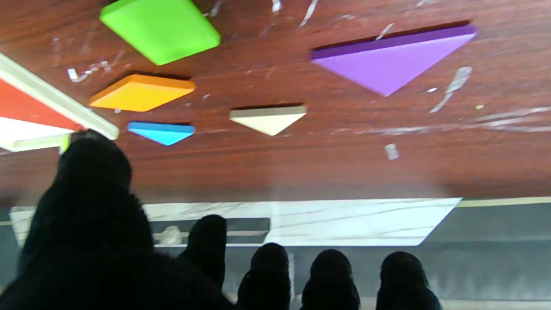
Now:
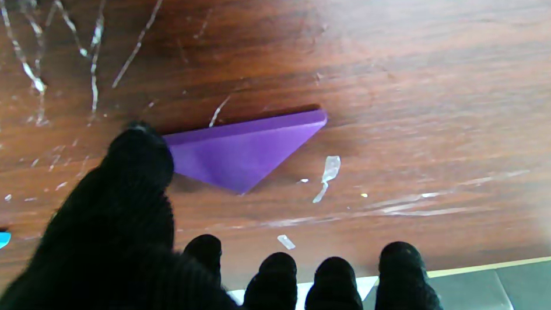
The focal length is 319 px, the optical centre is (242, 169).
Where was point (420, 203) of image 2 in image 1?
[528, 118]
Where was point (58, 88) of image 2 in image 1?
[288, 9]
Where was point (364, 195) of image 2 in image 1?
[479, 107]
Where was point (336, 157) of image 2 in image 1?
[468, 69]
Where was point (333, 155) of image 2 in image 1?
[466, 66]
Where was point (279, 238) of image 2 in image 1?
[387, 147]
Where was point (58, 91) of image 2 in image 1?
[286, 11]
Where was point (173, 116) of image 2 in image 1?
[355, 30]
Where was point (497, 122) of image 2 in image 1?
out of view
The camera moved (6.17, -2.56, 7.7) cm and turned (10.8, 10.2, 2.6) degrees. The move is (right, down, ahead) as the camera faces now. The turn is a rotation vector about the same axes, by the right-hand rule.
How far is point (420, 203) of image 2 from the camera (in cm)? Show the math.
Same point in image 1: (528, 118)
Lens distortion: small
With the camera's turn undone = (528, 118) rotated by (-10.8, -10.2, -2.6) degrees = (435, 171)
Shift in y = 171 - 203 = -32 px
Pixels from centre = 171 - 169 = 2 px
Depth = (focal length × move down - pixels from centre × move ahead) / shift = (319 × (-2.56) - 2 × 7.7) / (-32) = (-816.64 - 15.4) / (-32) = -832.04 / (-32) = 26.0 cm
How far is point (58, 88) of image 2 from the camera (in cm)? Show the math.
Same point in image 1: (288, 9)
Lens distortion: small
With the camera's turn undone = (288, 9) rotated by (-10.8, -10.2, -2.6) degrees = (224, 79)
Shift in x = 224 - 58 = 166 px
Pixels from centre = 224 - 242 = -18 px
Depth = (focal length × move right - pixels from centre × move ahead) / shift = (319 × 6.17 - (-18) × 7.7) / 166 = (1968.23 - (-138.6)) / 166 = 2106.83 / 166 = 12.7 cm
